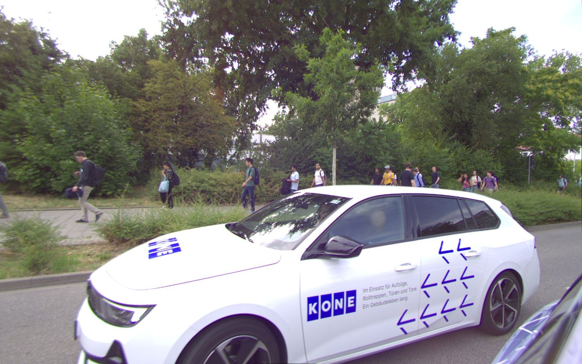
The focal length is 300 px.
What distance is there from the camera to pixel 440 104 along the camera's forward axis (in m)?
20.6

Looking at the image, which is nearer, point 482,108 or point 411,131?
point 482,108

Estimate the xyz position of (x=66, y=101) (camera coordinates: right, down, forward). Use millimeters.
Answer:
(-8850, -2973, 12067)

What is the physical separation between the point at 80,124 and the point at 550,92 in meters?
26.6

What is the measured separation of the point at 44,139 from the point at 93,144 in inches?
66.8

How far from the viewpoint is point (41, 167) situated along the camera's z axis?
13010 millimetres

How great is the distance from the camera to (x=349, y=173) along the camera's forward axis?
49.1 feet

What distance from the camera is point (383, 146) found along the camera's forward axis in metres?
16.3

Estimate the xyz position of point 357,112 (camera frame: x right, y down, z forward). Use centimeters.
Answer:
(162, -148, 696)

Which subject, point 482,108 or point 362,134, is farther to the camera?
point 482,108

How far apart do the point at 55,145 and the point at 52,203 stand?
232cm

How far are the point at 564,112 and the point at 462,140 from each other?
6.20 meters

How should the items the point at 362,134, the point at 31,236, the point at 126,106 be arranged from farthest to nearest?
the point at 126,106
the point at 362,134
the point at 31,236

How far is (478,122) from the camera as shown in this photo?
22.2 metres

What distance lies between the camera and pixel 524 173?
75.3ft

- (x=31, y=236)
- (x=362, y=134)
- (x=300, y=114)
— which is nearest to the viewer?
(x=31, y=236)

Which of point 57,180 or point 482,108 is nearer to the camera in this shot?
point 57,180

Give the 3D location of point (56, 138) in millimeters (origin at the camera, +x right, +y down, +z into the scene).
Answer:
(-8435, -1413, 11015)

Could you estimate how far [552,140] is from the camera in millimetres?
21353

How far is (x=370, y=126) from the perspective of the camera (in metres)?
14.4

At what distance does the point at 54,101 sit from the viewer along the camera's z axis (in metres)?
12.0

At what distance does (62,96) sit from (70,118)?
3.16m

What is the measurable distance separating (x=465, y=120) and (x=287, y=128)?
597 inches
